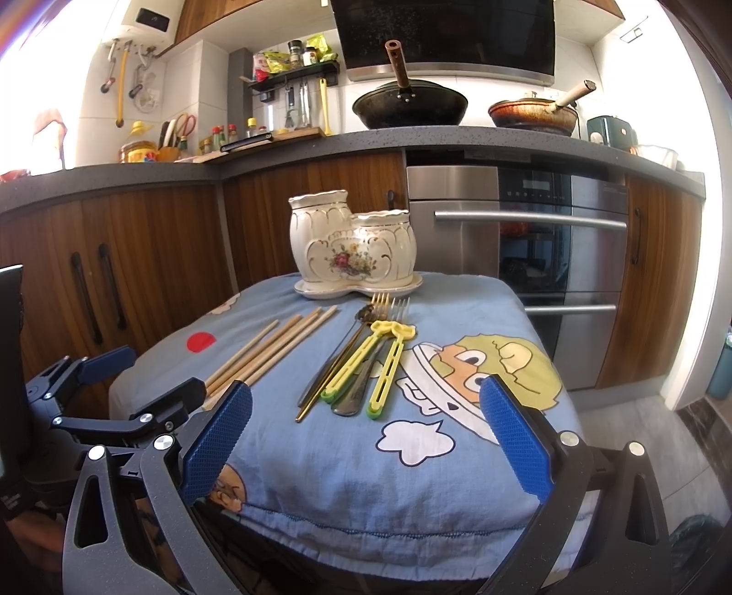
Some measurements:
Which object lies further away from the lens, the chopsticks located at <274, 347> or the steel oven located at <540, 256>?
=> The steel oven
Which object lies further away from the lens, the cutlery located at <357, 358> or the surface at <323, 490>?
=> The cutlery located at <357, 358>
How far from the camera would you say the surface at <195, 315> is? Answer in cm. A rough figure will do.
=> 56cm
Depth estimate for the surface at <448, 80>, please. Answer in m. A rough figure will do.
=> 0.87m
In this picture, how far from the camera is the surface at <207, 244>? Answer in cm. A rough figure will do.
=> 60cm
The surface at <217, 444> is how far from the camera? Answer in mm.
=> 76mm
